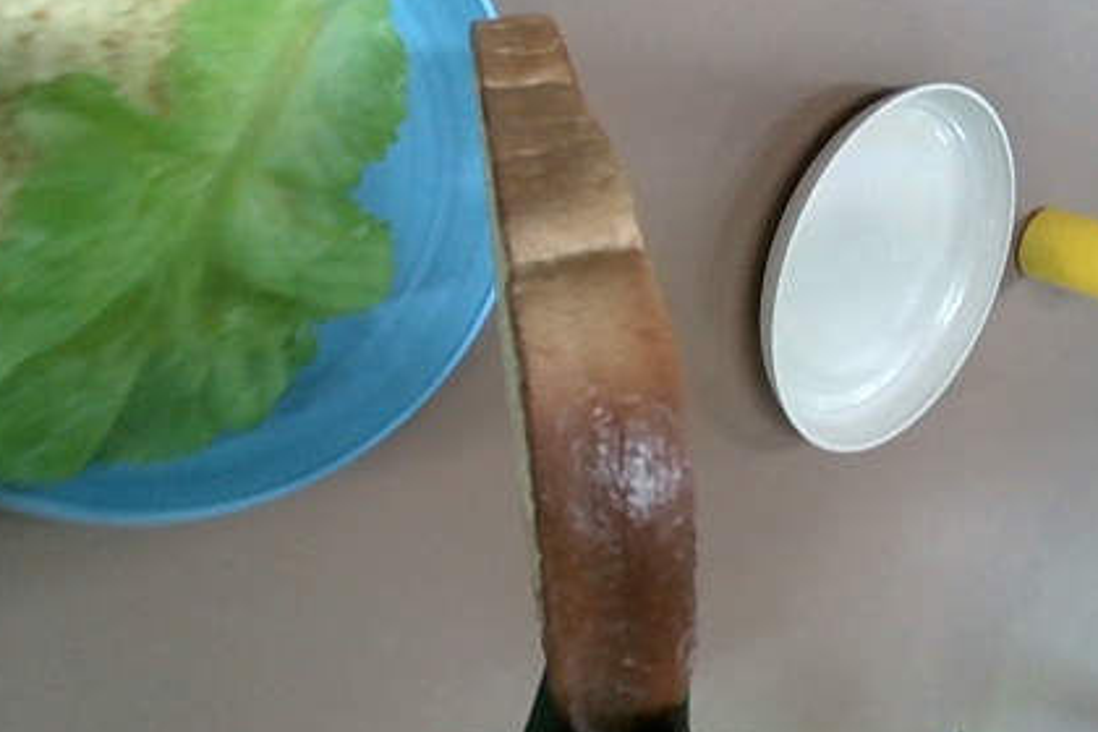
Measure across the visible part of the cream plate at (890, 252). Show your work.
Physical size ~ 20.1 cm
Edges: (810, 439), (964, 87)
Size in pixels = sqrt((964 - 810)**2 + (439 - 87)**2) = 384 px
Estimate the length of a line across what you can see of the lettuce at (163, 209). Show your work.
Physical size ~ 9.9 cm
Edges: (35, 151), (372, 305)
Size in pixels = sqrt((372 - 35)**2 + (305 - 151)**2) = 371 px
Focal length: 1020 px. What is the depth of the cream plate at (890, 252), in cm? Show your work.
Depth = focal length * physical size / size in pixels = 1020 * 20.1 / 384 = 53.4 cm
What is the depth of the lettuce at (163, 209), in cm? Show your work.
Depth = focal length * physical size / size in pixels = 1020 * 9.9 / 371 = 27.2 cm
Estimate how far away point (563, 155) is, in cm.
14.0
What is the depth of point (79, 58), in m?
0.23
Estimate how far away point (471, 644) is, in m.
0.45
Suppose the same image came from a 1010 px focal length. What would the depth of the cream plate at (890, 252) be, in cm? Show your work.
Depth = focal length * physical size / size in pixels = 1010 * 20.1 / 384 = 52.9 cm
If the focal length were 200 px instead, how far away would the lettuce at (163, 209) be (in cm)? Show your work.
Depth = focal length * physical size / size in pixels = 200 * 9.9 / 371 = 5.3 cm
